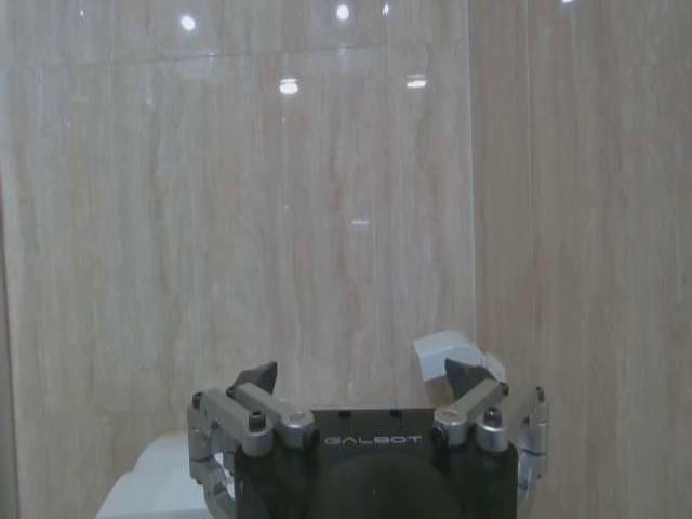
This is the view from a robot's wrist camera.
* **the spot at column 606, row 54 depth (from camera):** 0.374 m
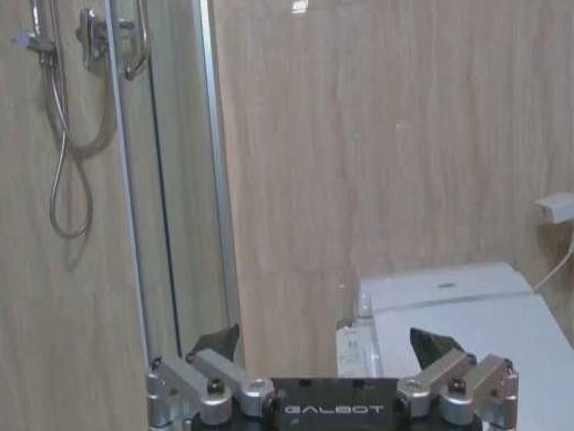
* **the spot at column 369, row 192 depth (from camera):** 1.093 m
